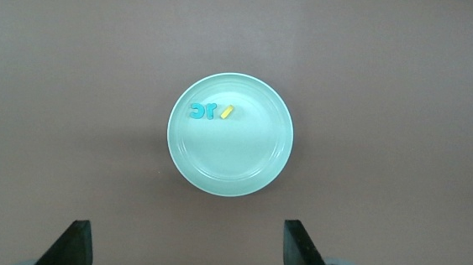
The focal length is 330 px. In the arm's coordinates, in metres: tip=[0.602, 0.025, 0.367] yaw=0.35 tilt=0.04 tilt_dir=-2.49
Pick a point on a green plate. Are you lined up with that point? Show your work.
Green plate: pixel (232, 155)
Where the gripper would land: (212, 119)
Error right in the image ≈ 0.030 m
Error up in the image ≈ -0.060 m
Image right, in the arm's axes = (cos(yaw), sin(yaw)) = (cos(0.35), sin(0.35)) = (0.939, 0.343)
Image up, in the arm's axes = (-sin(yaw), cos(yaw)) = (-0.343, 0.939)
Move = error right × image right + error up × image up = 0.030 × (0.939, 0.343) + (-0.060) × (-0.343, 0.939) = (0.049, -0.046) m
Target = tip + move = (0.602, 0.025) + (0.049, -0.046) = (0.651, -0.021) m
Length of the move = √(0.049² + (-0.046)²) = 0.067 m
Lined up (within 0.02 m)? 0.067 ≥ 0.02, so no
